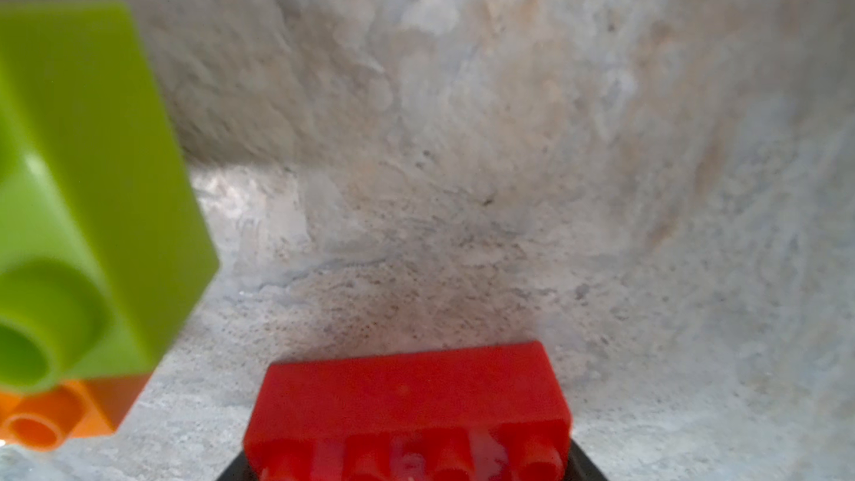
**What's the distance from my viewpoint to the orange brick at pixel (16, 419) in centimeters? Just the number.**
7

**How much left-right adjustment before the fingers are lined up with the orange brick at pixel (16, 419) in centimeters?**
left by 7

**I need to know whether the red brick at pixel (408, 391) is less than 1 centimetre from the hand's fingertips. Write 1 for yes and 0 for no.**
0

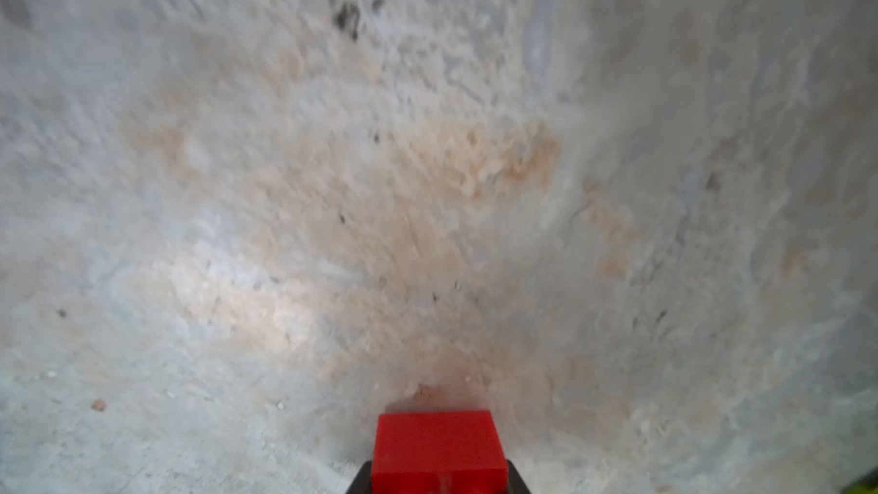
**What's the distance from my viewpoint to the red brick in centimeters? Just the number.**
8

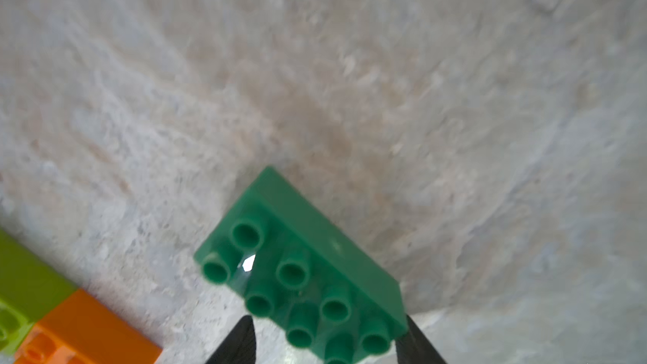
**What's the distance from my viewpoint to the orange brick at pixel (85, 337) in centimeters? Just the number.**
11

